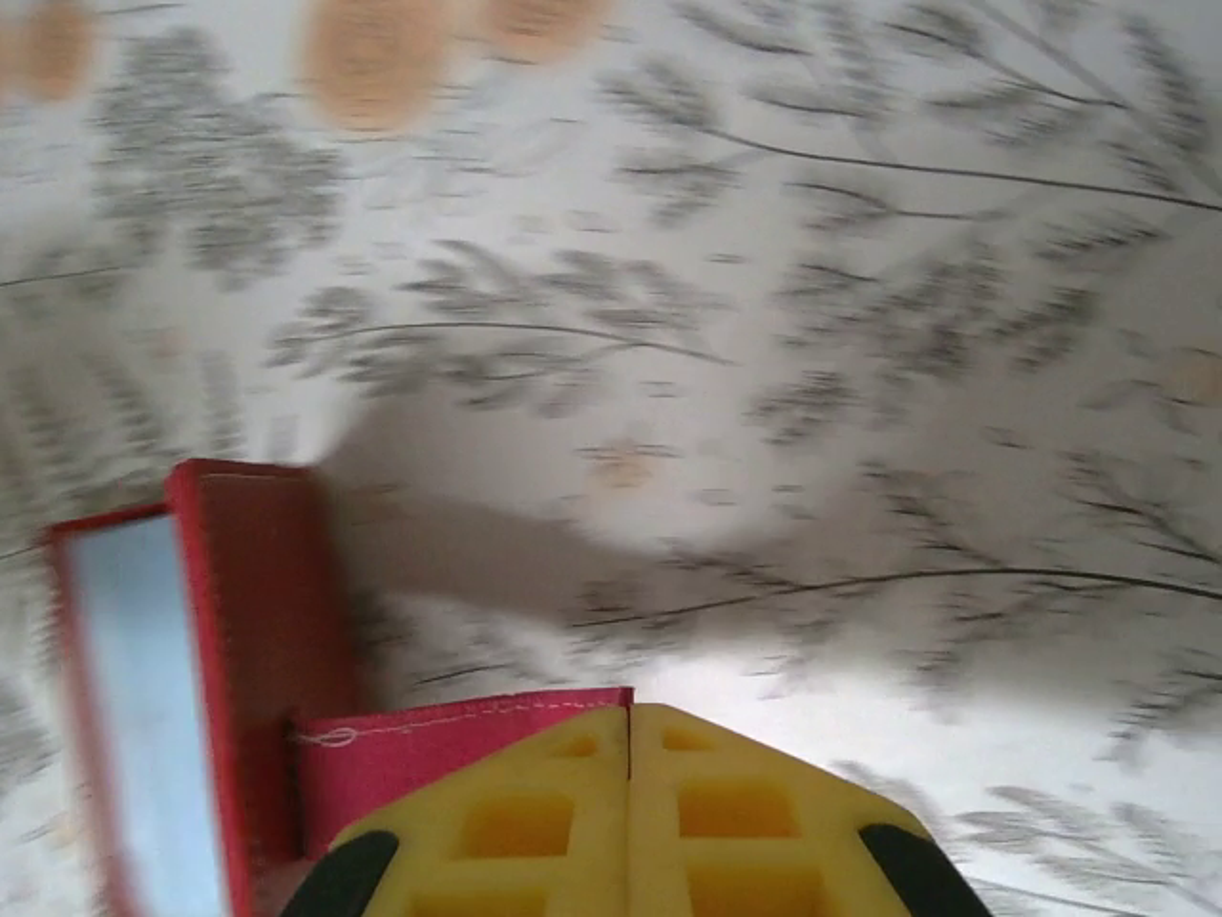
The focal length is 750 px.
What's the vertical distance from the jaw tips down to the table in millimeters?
53 mm
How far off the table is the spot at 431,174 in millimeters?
0 mm
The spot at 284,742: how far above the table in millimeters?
33 mm
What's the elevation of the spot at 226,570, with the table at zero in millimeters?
39 mm
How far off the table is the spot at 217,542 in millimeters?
40 mm
